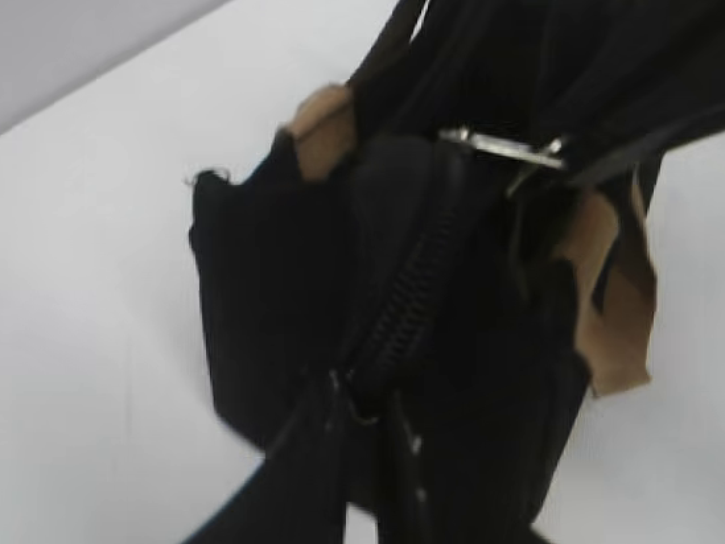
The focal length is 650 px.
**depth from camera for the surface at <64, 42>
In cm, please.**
44.4

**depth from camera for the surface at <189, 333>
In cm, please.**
37.0

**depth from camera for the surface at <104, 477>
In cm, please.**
33.5

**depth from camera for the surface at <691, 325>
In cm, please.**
35.1

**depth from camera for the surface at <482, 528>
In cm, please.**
7.3

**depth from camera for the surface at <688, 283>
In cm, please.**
36.3

